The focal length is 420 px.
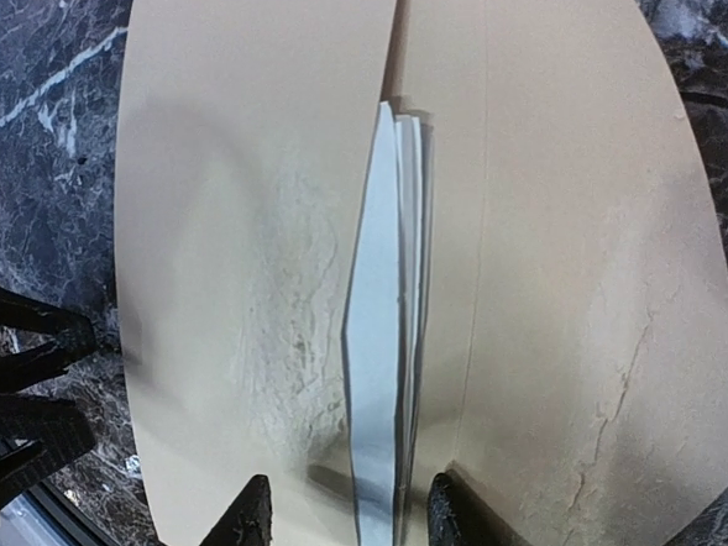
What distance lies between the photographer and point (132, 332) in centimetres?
12.6

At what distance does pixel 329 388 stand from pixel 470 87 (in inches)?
2.98

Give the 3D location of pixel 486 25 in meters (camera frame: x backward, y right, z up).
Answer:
(-0.077, 0.026, 0.053)

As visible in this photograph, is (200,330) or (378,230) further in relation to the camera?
(200,330)

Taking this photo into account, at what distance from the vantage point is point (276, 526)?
11.3 cm

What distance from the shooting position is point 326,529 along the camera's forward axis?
106mm

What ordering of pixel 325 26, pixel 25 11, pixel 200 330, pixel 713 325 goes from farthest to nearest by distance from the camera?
pixel 25 11
pixel 200 330
pixel 325 26
pixel 713 325

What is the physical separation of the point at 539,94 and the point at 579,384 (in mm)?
60

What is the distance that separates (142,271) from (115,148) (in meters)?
0.044

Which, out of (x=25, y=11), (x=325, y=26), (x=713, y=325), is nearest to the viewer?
(x=713, y=325)

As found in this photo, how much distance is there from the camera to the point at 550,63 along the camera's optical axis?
0.074 m

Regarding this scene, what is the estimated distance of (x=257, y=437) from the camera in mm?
110

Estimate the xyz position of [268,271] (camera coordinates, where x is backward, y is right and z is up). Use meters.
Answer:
(-0.102, -0.023, 0.000)

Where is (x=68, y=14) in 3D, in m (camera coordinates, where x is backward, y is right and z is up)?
(-0.129, -0.127, 0.114)

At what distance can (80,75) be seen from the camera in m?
0.127

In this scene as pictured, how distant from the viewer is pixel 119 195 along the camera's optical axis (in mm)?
122

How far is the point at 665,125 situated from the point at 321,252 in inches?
3.15

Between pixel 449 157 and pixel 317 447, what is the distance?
77mm

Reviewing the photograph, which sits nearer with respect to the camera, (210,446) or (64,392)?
(210,446)

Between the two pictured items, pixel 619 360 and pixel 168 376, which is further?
pixel 168 376

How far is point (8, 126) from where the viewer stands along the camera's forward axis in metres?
0.155

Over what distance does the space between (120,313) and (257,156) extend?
0.077 meters

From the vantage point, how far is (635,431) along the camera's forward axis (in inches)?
3.00
